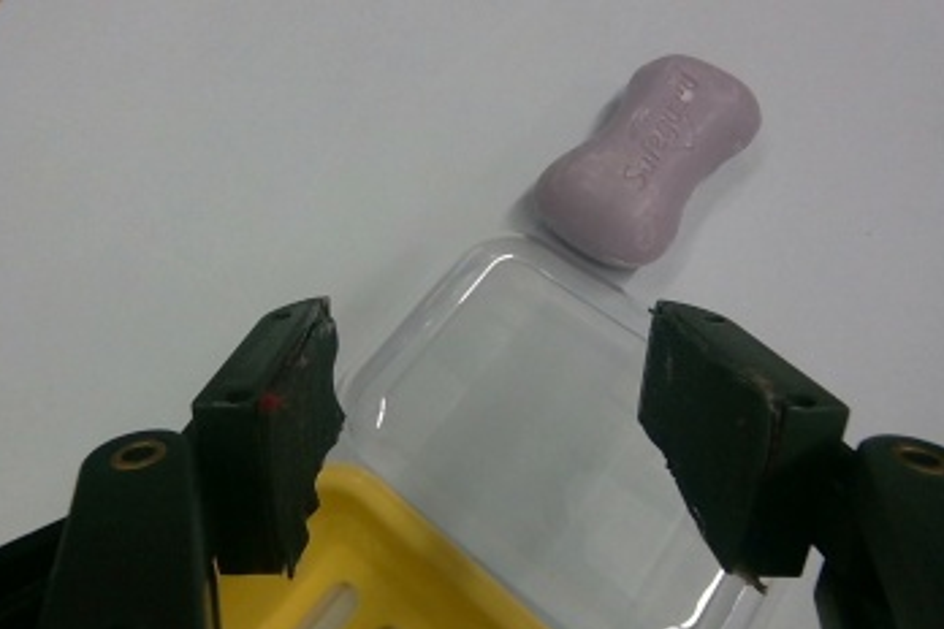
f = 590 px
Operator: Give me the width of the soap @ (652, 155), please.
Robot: Around 1.6 in across.
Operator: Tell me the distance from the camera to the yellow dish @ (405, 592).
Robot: I'd say 6.5 in.
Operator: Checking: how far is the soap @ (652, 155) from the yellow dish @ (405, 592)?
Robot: 6.3 in
